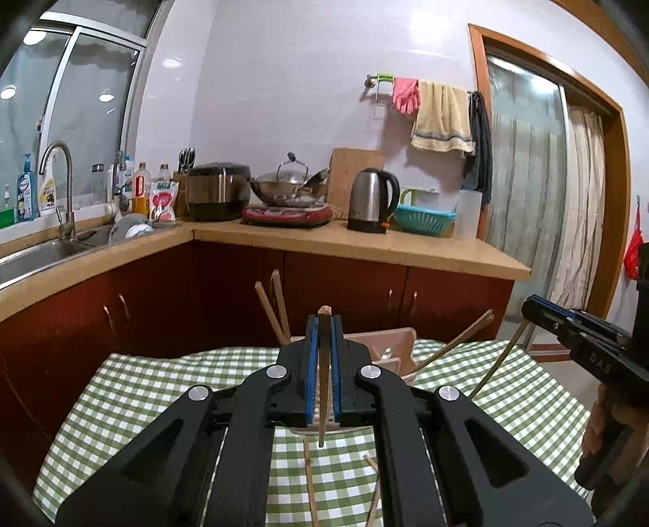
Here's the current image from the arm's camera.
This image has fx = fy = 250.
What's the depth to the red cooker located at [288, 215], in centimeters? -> Approximately 84.9 centimeters.
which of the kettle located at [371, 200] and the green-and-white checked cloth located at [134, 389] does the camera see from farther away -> That's the kettle.
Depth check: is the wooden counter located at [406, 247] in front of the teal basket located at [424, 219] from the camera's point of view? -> yep
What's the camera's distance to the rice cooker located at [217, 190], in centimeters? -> Approximately 89.2 centimeters.
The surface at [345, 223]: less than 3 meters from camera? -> yep
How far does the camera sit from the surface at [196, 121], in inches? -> It's 49.9 inches away.
